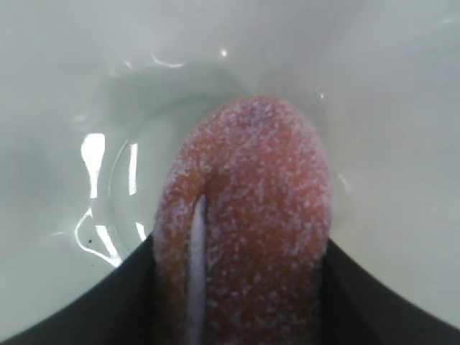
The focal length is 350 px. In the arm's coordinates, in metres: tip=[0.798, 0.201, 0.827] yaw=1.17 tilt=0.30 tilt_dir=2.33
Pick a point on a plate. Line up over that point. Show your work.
Plate: pixel (87, 86)
Where the gripper would land: (237, 254)
Error right in the picture ≈ -0.054 m
Error up in the picture ≈ 0.059 m
Picture right, in the arm's axes = (cos(yaw), sin(yaw)) = (cos(1.17), sin(1.17)) = (0.390, 0.921)
Picture up, in the arm's axes = (-sin(yaw), cos(yaw)) = (-0.921, 0.390)
Move = error right · picture right + error up · picture up = -0.054 · (0.390, 0.921) + 0.059 · (-0.921, 0.390) = (-0.075, -0.027) m
New position = tip + move = (0.798, 0.201) + (-0.075, -0.027) = (0.723, 0.174) m
Length of the move = √((-0.075)² + (-0.027)²) = 0.080 m
Lined up to begin with (within 0.02 m)? 0.080 ≥ 0.02, so no
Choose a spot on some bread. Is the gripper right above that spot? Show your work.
Bread: pixel (251, 208)
Where the gripper would land: (237, 254)
Error right in the picture ≈ 0.000 m
Error up in the picture ≈ 0.022 m
Picture right, in the arm's axes = (cos(yaw), sin(yaw)) = (cos(1.17), sin(1.17)) = (0.390, 0.921)
Picture up, in the arm's axes = (-sin(yaw), cos(yaw)) = (-0.921, 0.390)
Move = error right · picture right + error up · picture up = 0.000 · (0.390, 0.921) + 0.022 · (-0.921, 0.390) = (-0.020, 0.009) m
New position = tip + move = (0.798, 0.201) + (-0.020, 0.009) = (0.778, 0.210) m
Length of the move = √((-0.020)² + 0.009²) = 0.022 m
Lined up (within 0.02 m)? 0.022 ≥ 0.02, so no
